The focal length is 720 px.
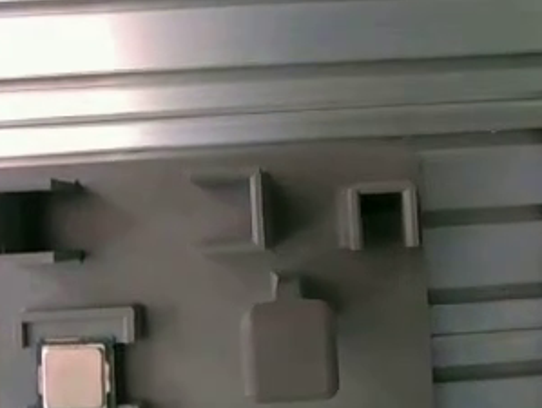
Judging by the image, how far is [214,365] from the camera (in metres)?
0.360

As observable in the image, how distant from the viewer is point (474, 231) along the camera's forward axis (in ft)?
1.196

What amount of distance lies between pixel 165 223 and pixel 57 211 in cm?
5.5

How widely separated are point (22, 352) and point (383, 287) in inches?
7.16

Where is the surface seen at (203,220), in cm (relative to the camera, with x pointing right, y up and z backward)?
(-3.3, -0.8, -36.2)

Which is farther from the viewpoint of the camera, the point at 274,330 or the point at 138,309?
the point at 138,309

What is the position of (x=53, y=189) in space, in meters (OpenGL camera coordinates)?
(-0.099, 0.007, -0.335)

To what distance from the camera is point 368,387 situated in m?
0.358

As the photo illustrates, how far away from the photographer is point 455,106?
0.366 meters

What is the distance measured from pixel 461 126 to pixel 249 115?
0.110 metres

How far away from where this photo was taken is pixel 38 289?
364mm

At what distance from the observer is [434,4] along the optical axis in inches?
14.48

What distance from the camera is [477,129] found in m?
0.366

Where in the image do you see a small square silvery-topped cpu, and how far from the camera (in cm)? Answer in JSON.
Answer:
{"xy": [77, 379], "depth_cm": 34.8}

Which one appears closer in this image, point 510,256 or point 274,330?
point 274,330

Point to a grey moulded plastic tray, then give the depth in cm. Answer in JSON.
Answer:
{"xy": [211, 280], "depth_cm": 36.1}

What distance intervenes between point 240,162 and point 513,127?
5.62 inches

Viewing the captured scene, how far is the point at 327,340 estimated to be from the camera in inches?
8.67
